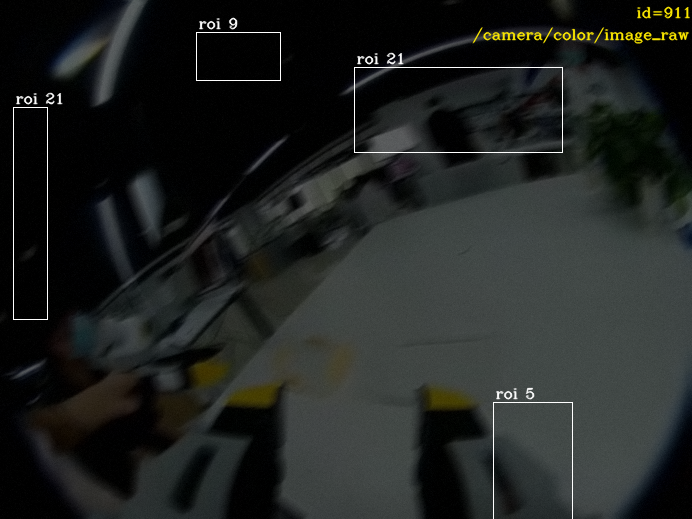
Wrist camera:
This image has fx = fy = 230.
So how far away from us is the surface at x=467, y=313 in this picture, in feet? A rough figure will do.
1 foot.

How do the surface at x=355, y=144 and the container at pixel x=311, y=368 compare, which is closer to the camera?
The container at pixel x=311, y=368.

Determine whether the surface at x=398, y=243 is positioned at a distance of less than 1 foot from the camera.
No.

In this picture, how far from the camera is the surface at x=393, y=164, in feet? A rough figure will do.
8 feet.

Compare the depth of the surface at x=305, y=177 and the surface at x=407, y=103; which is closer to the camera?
The surface at x=407, y=103.

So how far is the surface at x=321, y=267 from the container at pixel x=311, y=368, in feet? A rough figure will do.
10 feet.

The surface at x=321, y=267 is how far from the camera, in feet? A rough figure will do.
11 feet.

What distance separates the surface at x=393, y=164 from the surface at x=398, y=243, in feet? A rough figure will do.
7 feet.

